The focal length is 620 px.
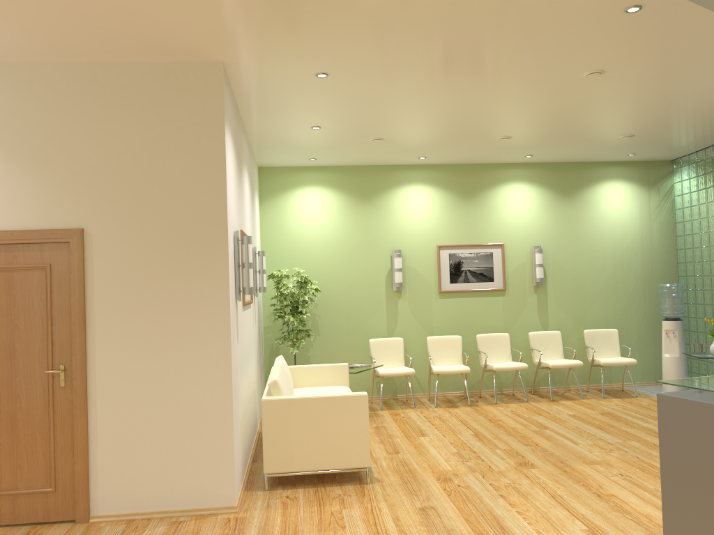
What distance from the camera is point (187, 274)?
4565 millimetres

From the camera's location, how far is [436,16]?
3974 mm

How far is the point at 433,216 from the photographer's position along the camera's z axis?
8.93 metres

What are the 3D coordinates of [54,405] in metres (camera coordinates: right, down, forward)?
(-2.18, 0.99, 4.46)

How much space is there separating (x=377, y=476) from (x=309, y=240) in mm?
4190

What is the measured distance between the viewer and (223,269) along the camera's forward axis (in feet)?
15.1

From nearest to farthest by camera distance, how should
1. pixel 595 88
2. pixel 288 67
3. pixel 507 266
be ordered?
pixel 288 67 < pixel 595 88 < pixel 507 266

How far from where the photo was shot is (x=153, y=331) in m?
4.53

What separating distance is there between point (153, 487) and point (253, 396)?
2.09m

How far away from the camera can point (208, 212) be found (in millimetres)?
4594

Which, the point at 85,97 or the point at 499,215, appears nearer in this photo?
the point at 85,97

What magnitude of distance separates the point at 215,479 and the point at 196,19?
319 cm

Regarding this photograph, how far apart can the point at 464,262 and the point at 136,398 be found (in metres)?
5.55

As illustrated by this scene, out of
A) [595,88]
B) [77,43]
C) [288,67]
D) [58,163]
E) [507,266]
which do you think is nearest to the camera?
[77,43]

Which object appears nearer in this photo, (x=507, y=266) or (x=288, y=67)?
(x=288, y=67)

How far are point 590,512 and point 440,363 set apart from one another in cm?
432

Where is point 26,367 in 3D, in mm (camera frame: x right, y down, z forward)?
(-2379, 720, 4446)

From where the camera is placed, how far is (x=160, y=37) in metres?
4.17

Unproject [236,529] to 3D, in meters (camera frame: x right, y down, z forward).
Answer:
(-0.82, 1.79, 4.22)

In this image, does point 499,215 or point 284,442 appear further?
point 499,215

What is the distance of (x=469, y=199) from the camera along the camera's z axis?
8994mm

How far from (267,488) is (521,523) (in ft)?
6.63

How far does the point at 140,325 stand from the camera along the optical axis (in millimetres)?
4524
